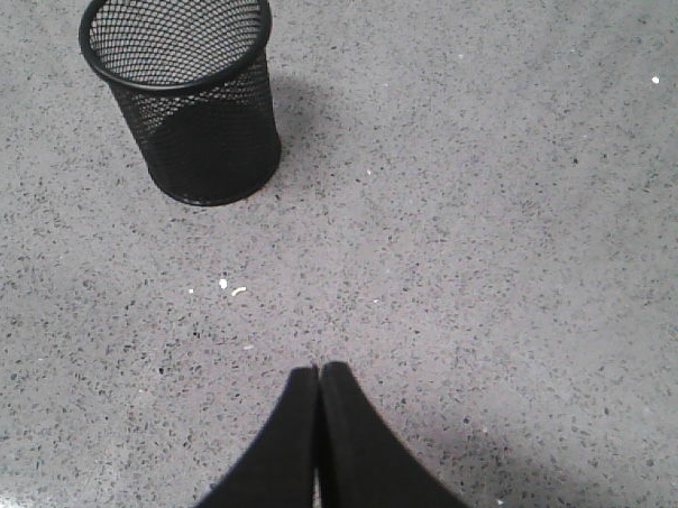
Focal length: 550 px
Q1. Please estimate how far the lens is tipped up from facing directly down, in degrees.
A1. roughly 29 deg

